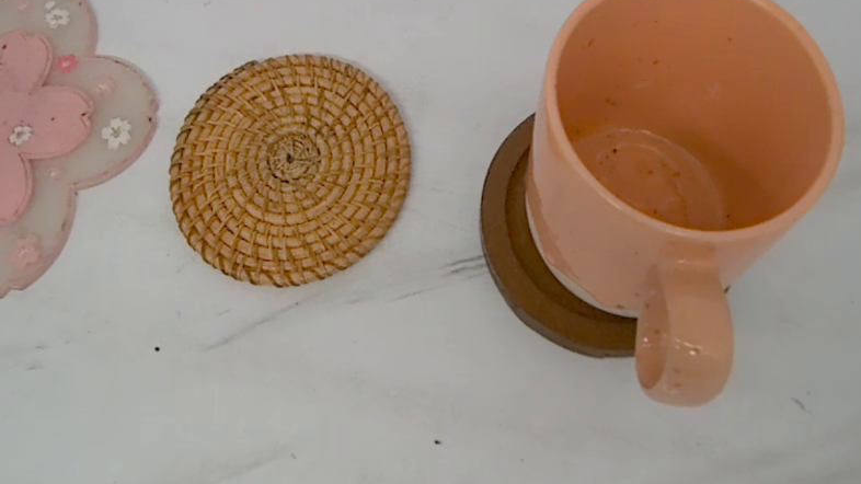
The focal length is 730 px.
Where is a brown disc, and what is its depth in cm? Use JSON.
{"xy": [516, 254], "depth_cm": 30.3}
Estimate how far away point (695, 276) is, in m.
0.21
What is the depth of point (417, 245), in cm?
31.6
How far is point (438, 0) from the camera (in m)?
0.37
